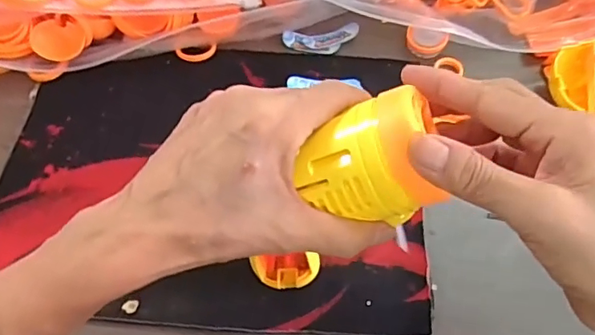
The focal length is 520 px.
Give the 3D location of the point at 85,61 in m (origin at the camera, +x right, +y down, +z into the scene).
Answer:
(-0.177, -0.089, 0.434)

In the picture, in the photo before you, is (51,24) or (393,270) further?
(51,24)

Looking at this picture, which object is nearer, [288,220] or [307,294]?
[288,220]

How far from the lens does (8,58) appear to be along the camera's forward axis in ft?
1.385

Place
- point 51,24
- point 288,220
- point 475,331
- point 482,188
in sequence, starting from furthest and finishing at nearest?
point 51,24
point 475,331
point 288,220
point 482,188

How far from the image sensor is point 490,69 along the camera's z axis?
0.466 m

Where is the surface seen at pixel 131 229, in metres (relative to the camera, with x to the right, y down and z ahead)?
(-0.071, 0.027, 0.221)

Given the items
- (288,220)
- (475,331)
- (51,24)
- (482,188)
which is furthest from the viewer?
(51,24)

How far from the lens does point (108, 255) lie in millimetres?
217

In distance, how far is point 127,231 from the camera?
0.724ft

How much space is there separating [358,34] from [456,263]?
0.709ft

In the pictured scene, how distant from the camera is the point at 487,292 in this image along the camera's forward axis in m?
0.349

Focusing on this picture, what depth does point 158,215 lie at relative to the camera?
225mm

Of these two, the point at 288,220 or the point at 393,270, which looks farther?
the point at 393,270

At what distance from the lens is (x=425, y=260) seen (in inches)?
14.26

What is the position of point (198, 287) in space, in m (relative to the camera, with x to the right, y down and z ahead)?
(-0.068, 0.082, 0.356)

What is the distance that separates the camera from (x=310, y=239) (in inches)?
9.33

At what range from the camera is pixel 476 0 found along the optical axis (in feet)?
1.488

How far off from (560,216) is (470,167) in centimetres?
3.8

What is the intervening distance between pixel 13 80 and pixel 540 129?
0.406 m

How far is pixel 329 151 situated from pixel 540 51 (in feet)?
0.946

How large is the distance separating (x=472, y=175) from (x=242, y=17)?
287 mm

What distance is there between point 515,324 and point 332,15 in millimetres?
287
